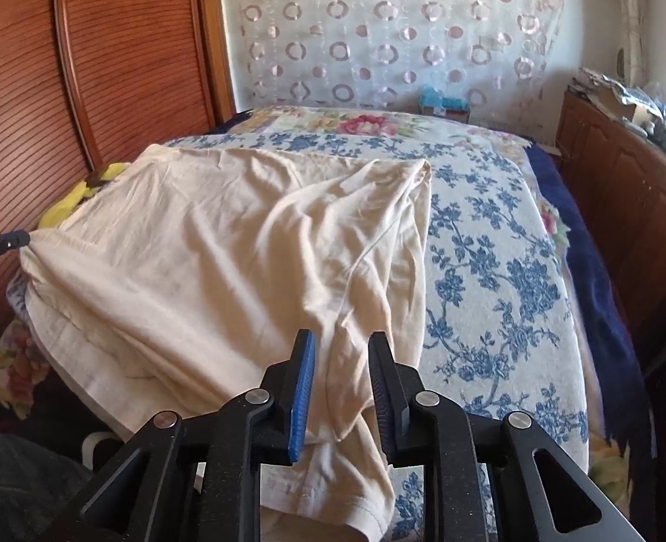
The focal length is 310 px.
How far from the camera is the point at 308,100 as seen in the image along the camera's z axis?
199.3cm

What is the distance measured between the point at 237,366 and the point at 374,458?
10.2 centimetres

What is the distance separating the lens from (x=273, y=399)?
0.258ft

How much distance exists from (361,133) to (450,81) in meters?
1.059

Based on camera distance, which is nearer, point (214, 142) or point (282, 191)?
point (282, 191)

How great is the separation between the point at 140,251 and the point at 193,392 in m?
0.194

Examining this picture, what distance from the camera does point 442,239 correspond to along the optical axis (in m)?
0.266

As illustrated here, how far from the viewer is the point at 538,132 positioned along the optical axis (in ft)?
5.236

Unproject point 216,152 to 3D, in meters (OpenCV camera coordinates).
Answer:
(-0.187, -0.186, 0.439)

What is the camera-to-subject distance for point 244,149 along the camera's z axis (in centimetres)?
41.6

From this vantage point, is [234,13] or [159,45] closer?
[159,45]

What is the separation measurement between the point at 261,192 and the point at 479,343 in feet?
0.887

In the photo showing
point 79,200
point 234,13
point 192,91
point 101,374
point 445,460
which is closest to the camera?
point 445,460

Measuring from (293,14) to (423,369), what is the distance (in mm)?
2273

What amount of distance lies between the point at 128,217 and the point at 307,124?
3.545 ft

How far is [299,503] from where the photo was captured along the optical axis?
12.0 cm

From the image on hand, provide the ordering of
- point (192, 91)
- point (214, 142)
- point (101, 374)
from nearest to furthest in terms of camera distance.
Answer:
point (101, 374)
point (214, 142)
point (192, 91)

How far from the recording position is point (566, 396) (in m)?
0.147

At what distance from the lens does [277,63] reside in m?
1.834

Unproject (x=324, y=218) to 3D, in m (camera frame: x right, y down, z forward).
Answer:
(-0.008, -0.043, 0.255)

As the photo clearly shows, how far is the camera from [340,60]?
5.648 ft

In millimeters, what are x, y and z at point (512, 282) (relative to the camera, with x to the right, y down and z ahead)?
(147, 10, 223)
